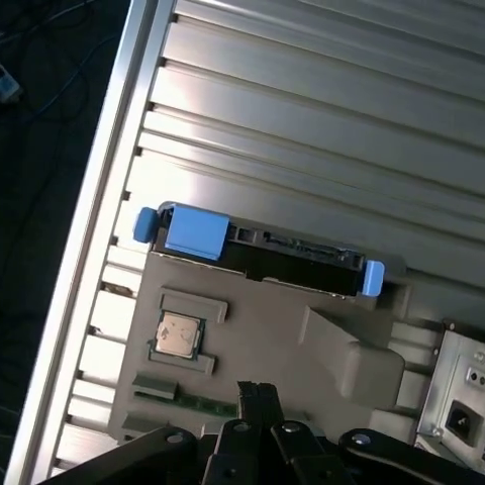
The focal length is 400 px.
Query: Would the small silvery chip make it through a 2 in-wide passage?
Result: Yep
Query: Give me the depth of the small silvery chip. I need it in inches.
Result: 13.0 in
